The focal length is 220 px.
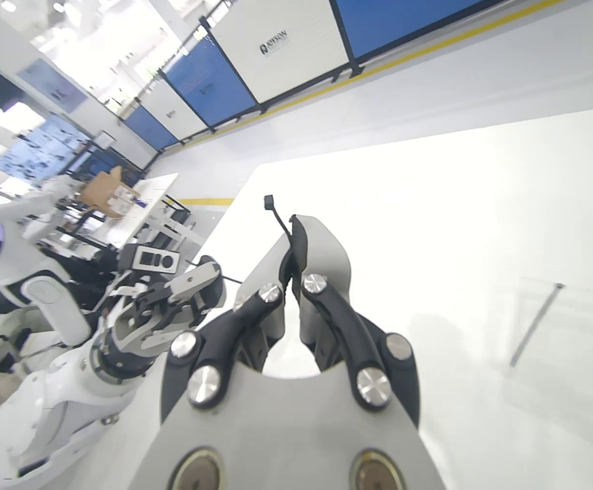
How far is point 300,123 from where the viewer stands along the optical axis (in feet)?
6.950

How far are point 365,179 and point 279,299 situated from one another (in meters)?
0.438

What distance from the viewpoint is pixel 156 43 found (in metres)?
3.612

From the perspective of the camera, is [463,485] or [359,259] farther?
[359,259]

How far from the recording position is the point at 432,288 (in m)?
0.289

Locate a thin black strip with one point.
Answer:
[231, 279]

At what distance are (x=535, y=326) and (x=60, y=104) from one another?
5345mm

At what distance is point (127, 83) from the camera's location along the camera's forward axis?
364.9cm

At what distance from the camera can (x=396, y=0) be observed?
147.6cm

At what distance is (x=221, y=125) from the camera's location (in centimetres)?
338.2

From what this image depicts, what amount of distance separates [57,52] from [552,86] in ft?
18.625

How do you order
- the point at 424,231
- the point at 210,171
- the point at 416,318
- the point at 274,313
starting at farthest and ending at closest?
the point at 210,171 → the point at 424,231 → the point at 416,318 → the point at 274,313

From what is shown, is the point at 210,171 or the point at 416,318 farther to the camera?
the point at 210,171

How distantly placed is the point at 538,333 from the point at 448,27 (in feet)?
8.053

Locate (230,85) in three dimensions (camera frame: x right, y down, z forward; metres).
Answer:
(-0.816, -2.000, 2.644)

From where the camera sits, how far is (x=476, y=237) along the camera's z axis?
0.284m

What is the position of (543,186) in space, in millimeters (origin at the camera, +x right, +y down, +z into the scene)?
(328, -78, 265)

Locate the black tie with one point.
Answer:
(279, 220)

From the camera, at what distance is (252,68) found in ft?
7.620
